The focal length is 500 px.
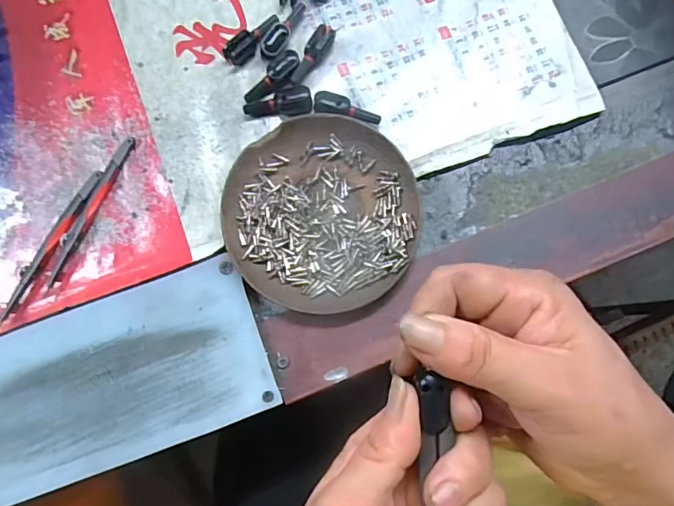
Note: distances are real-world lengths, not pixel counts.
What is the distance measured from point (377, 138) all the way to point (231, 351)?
6.06 inches

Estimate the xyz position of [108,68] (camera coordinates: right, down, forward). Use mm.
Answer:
(-152, -122, 329)

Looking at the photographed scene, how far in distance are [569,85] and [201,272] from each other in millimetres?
258

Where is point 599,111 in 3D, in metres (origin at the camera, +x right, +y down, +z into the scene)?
(0.167, -0.090, 0.315)

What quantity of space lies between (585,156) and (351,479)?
0.245 m

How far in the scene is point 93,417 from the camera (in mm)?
283

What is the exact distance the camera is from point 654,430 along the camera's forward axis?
182mm

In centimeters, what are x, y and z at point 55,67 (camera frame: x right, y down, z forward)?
(-18.8, -12.3, 33.0)

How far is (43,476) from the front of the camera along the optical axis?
0.916 feet

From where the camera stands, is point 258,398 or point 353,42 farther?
point 353,42

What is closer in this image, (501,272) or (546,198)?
(501,272)

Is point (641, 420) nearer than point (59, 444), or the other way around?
point (641, 420)

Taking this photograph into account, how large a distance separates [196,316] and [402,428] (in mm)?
152

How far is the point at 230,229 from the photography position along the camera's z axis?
0.293m

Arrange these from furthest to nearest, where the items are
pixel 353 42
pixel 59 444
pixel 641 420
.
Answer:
pixel 353 42 > pixel 59 444 > pixel 641 420

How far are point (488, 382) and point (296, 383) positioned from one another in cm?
13.8

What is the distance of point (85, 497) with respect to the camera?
59.1 cm

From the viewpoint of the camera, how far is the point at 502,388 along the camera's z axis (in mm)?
180

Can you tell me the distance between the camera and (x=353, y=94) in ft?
1.050

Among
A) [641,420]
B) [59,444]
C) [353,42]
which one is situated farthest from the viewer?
[353,42]

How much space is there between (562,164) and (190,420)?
27.3 centimetres

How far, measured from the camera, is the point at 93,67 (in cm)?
32.9

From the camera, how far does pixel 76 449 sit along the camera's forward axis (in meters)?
0.279
